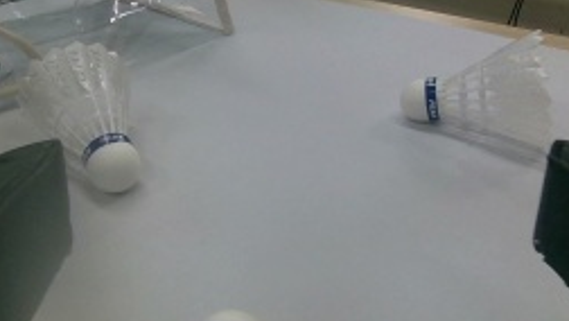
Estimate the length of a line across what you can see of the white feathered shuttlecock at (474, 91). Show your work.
Actual size: about 7.6 cm
Opposite edges: (403, 91), (545, 91)
Apparent size = 545 - 403 = 142 px
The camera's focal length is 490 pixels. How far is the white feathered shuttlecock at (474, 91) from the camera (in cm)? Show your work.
Distance = focal length * actual size / apparent size = 490 * 7.6 / 142 = 26.2 cm
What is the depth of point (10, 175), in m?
0.072
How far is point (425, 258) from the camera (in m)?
0.199
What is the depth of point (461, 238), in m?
0.207
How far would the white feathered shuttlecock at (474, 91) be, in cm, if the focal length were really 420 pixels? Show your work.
Distance = focal length * actual size / apparent size = 420 * 7.6 / 142 = 22.5 cm
